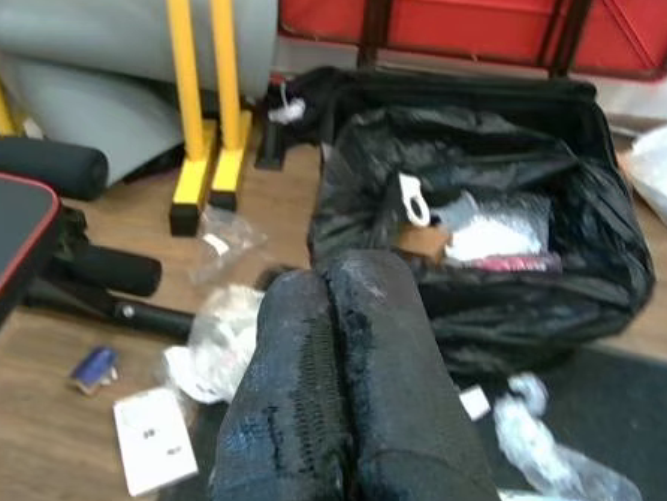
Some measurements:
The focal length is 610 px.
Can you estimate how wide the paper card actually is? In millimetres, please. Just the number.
100
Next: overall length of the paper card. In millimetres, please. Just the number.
146
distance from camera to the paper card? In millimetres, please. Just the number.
882
